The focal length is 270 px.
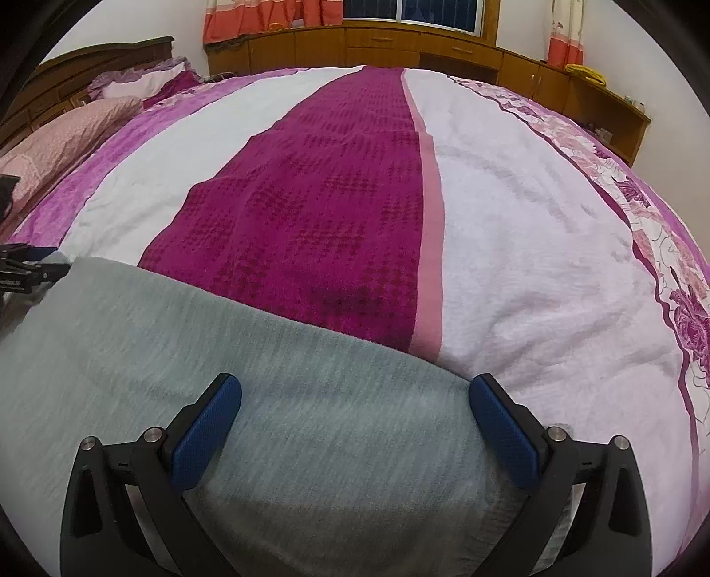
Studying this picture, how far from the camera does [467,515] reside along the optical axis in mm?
62

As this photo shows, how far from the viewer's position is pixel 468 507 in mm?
64

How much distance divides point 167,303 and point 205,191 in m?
0.114

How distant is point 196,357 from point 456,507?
11.1cm

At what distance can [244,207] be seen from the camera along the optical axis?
0.510 feet

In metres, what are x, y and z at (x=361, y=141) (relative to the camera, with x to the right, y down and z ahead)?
(0.006, -0.138, 0.214)

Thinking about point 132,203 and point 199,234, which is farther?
point 132,203

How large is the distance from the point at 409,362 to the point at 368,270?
0.047m

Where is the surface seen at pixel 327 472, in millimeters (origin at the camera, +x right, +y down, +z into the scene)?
(-8, 54, 71)

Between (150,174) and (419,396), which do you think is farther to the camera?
(150,174)

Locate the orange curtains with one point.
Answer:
[266, 17]

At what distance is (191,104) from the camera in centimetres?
51.4

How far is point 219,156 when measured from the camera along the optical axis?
22.2 cm

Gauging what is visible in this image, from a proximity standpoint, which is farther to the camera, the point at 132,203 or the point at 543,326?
the point at 132,203

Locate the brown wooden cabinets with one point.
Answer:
(377, 48)

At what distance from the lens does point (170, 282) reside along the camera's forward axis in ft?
0.369

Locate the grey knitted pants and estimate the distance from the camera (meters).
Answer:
(275, 355), 0.093 meters

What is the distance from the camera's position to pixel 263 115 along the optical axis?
1.033ft

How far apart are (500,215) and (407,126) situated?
172 mm

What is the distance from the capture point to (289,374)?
90 millimetres
